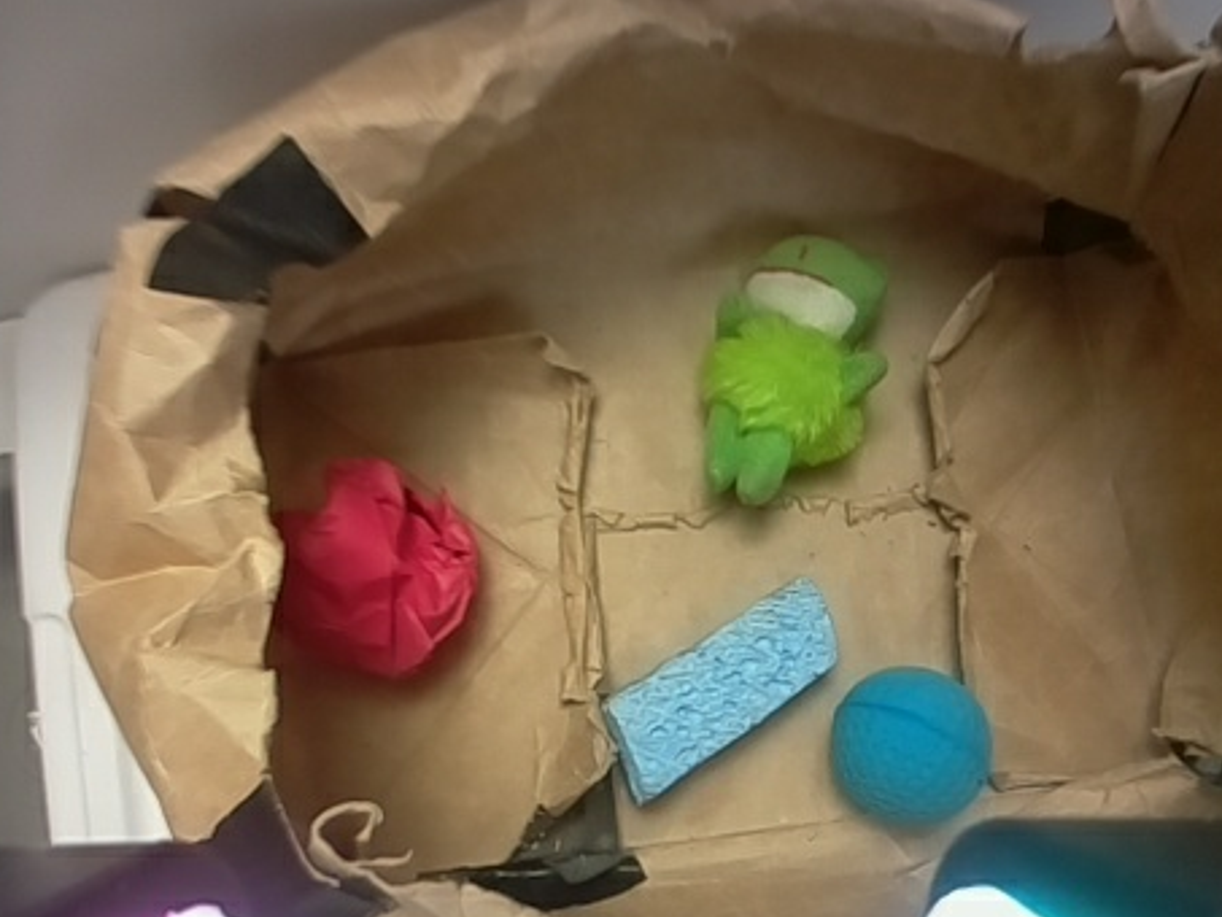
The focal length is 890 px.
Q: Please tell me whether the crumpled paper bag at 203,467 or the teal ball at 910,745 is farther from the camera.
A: the teal ball
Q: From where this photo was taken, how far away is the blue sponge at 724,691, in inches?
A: 9.2in
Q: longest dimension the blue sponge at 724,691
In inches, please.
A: 2.6in
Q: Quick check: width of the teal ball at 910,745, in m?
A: 0.038m
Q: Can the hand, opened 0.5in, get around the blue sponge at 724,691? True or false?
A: false
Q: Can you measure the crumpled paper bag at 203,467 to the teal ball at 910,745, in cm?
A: 17.4cm
